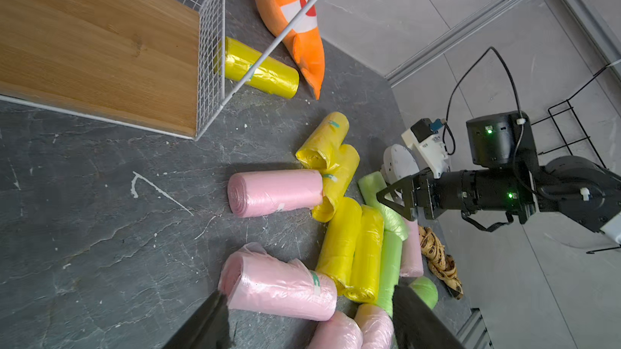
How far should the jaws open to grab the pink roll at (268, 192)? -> About 4.7 centimetres
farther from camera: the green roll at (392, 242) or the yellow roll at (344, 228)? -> The green roll
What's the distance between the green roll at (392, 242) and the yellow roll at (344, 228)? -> About 12.4 centimetres
